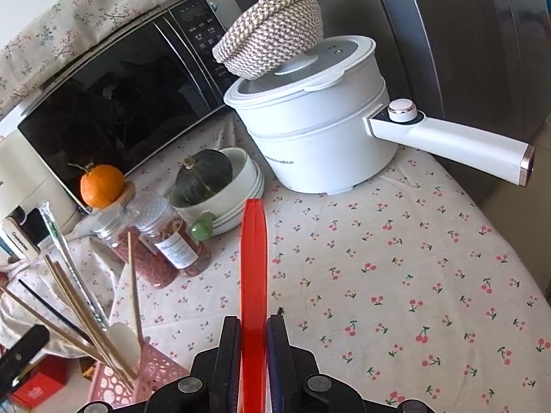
### Suppose two grippers wait at opposite side edges of the image. Which one, left or right, has the shorter reach to the microwave at (151,81)?
left

### Which way, right or left, should you tell someone standing behind the camera and facing the same way to turn so the microwave at (151,81) is straight ahead?
left

